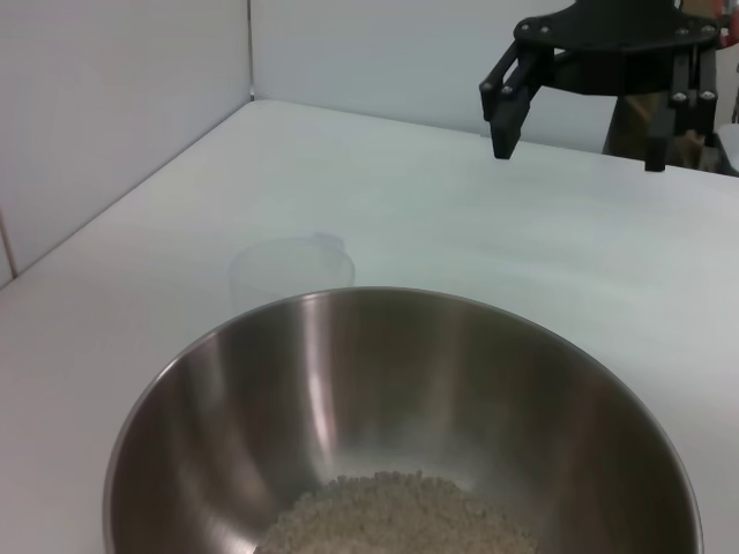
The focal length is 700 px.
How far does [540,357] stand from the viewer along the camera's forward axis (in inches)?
13.87

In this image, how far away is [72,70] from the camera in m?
0.514

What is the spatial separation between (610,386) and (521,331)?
0.168ft

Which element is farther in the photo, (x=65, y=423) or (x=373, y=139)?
(x=373, y=139)

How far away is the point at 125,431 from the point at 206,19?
20.11 inches

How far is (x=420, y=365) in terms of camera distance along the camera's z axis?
0.380 meters

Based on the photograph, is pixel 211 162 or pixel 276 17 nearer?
pixel 211 162

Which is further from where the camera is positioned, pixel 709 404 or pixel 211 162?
pixel 211 162

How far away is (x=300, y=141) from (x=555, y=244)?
28.8 cm

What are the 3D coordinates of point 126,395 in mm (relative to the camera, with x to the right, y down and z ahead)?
(-139, 68, 418)

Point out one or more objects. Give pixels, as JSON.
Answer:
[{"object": "clear grain cup", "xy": [291, 269]}]

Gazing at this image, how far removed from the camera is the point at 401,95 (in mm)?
767

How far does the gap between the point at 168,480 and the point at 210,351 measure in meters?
0.061

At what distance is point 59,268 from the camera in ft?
1.700

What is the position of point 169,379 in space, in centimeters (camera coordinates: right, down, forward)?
(-8.4, 4.4, 31.0)

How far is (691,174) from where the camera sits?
0.700 metres

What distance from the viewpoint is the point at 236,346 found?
13.56 inches

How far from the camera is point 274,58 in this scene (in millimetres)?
786
